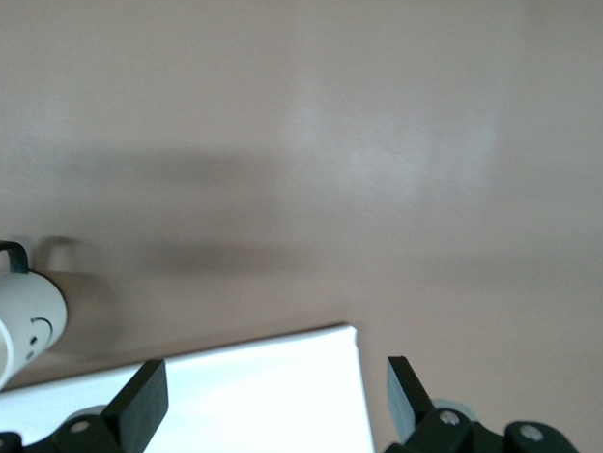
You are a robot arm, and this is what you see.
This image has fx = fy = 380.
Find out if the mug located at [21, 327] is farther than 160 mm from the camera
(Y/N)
Y.
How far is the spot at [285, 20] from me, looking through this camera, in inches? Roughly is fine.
14 in.
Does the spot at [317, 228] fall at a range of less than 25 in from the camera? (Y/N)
Y.
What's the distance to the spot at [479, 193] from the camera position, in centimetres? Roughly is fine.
38 cm.
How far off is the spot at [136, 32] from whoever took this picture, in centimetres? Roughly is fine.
35 cm.
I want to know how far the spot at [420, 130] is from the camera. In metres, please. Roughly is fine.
0.37 m.
